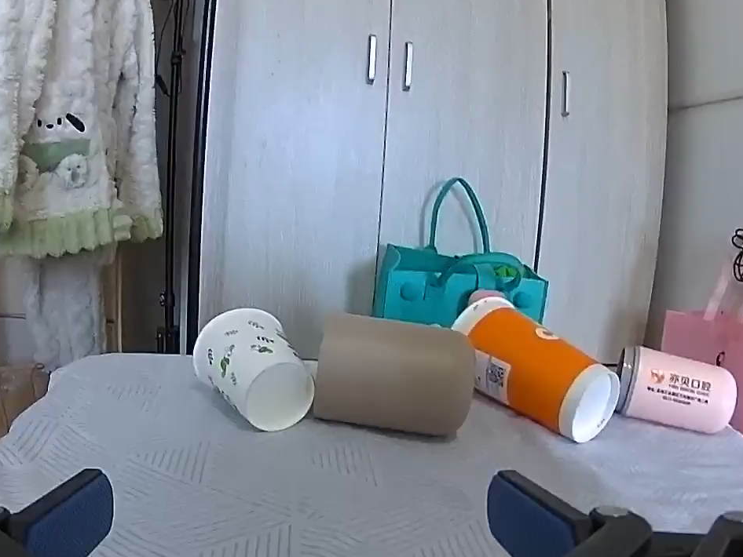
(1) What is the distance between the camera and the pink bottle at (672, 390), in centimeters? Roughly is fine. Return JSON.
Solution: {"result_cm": 41}
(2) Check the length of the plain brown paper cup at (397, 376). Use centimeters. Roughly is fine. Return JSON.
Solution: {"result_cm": 10}
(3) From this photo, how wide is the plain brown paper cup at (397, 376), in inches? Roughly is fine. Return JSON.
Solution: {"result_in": 3}
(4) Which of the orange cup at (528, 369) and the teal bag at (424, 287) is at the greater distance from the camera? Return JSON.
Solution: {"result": "teal bag"}
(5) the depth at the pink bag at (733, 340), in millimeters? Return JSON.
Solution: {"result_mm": 825}
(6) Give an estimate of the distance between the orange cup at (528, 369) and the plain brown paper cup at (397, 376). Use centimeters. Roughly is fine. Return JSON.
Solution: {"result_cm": 12}
